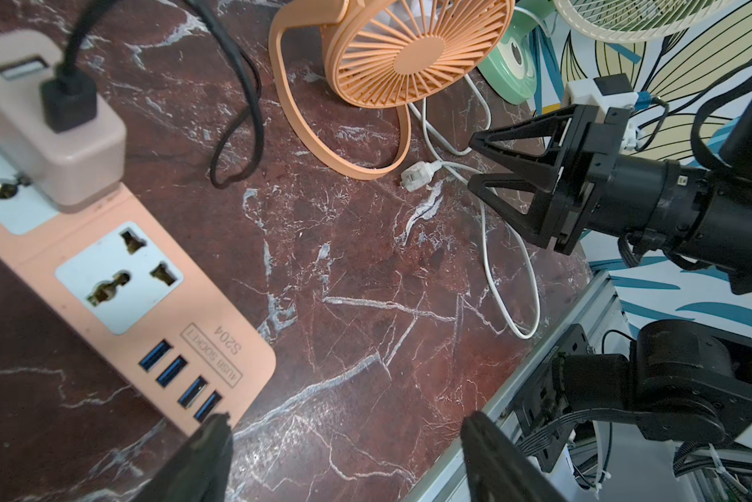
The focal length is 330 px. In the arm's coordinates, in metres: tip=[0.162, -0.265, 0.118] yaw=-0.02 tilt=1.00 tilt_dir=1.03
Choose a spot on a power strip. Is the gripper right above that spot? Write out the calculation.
Power strip: pixel (115, 272)
Going straight down, the gripper lands at: (242, 403)
Offset right in the image ≈ -0.060 m
Offset up in the image ≈ 0.051 m
Image right, in the arm's axes = (cos(yaw), sin(yaw)) = (cos(-0.02), sin(-0.02)) = (1.000, -0.020)
Image up, in the arm's axes = (-sin(yaw), cos(yaw)) = (0.020, 1.000)
Move = offset right · image right + offset up · image up = -0.060 · (1.000, -0.020) + 0.051 · (0.020, 1.000) = (-0.059, 0.052) m
Goal = tip + move = (0.162, -0.265) + (-0.059, 0.052) = (0.103, -0.213) m
Distance to move = √((-0.059)² + 0.052²) = 0.079 m
Lined up (within 0.02 m)? 0.079 ≥ 0.02, so no
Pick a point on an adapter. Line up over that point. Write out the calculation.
Adapter: pixel (40, 120)
Going straight down, the gripper lands at: (242, 403)
Offset right in the image ≈ -0.089 m
Offset up in the image ≈ 0.081 m
Image right, in the arm's axes = (cos(yaw), sin(yaw)) = (cos(-0.02), sin(-0.02)) = (1.000, -0.020)
Image up, in the arm's axes = (-sin(yaw), cos(yaw)) = (0.020, 1.000)
Move = offset right · image right + offset up · image up = -0.089 · (1.000, -0.020) + 0.081 · (0.020, 1.000) = (-0.087, 0.083) m
Goal = tip + move = (0.162, -0.265) + (-0.087, 0.083) = (0.075, -0.182) m
Distance to move = √((-0.087)² + 0.083²) = 0.120 m
Lined up before moving (within 0.02 m)? 0.120 ≥ 0.02, so no
